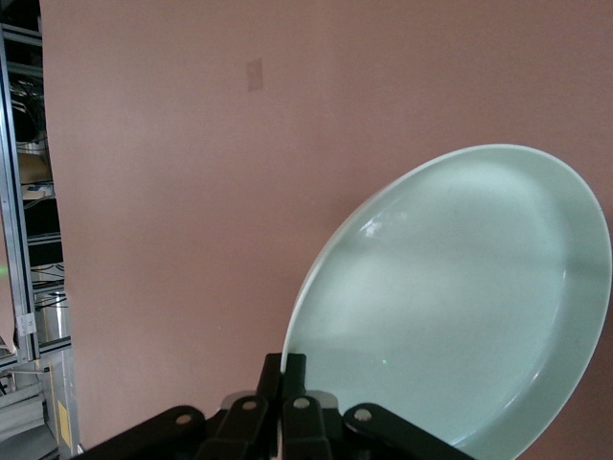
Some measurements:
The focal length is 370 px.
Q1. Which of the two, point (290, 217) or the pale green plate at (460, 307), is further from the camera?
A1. point (290, 217)

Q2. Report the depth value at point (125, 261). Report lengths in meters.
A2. 0.636 m

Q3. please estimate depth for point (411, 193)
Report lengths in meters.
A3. 0.146 m

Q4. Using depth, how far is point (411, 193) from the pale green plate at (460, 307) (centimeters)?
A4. 6.5 cm

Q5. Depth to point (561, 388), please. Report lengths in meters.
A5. 0.191 m

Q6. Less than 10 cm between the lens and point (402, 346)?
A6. no

